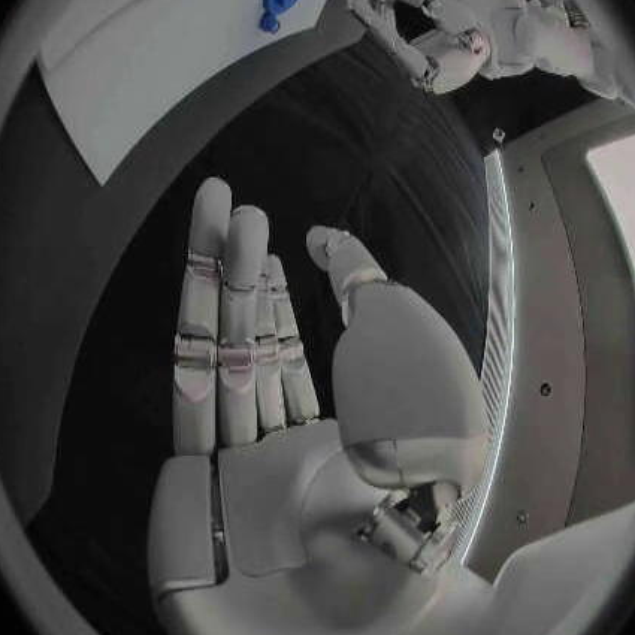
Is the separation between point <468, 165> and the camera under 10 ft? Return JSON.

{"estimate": true}

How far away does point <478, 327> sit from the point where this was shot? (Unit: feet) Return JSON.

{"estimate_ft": 4.8}

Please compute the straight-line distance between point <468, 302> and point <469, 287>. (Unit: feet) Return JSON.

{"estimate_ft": 0.4}

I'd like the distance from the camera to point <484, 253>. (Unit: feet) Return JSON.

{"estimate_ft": 5.4}

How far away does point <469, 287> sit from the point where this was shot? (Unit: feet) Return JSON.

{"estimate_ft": 4.4}

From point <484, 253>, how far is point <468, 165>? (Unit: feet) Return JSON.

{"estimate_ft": 2.8}

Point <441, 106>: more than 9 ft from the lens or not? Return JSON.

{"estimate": false}

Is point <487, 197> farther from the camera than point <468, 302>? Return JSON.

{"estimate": true}

